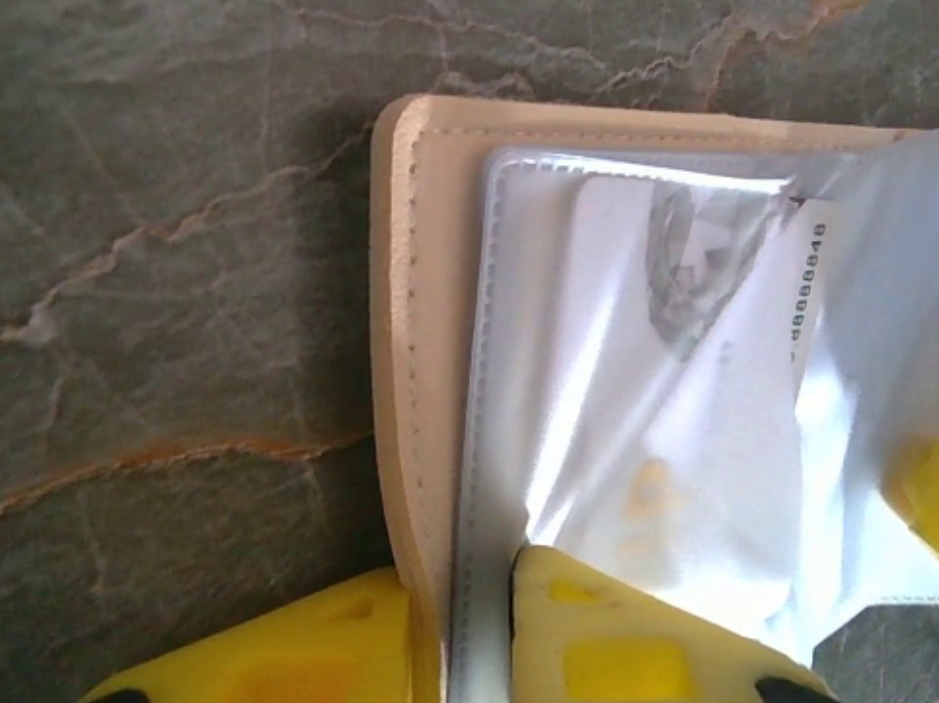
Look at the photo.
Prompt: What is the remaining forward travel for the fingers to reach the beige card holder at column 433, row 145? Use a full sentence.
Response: Along the tool axis, the beige card holder sits beyond the tool tip by 1 centimeter.

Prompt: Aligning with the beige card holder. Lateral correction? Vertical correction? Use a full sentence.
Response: To aim the arm at the beige card holder, jog it 0 centimeters left and 5 centimeters up.

